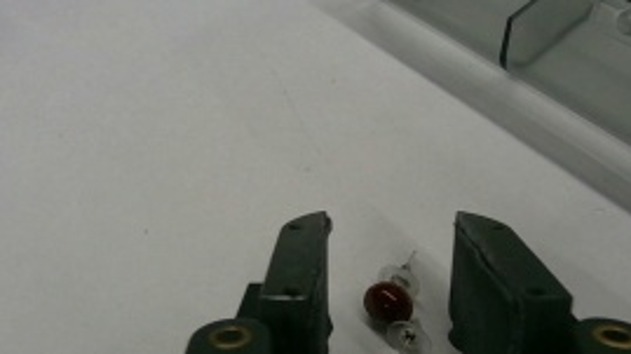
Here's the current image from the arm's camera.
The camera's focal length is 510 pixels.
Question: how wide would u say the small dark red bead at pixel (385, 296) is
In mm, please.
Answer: about 11 millimeters

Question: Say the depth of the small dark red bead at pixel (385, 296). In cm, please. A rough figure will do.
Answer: about 12 centimeters

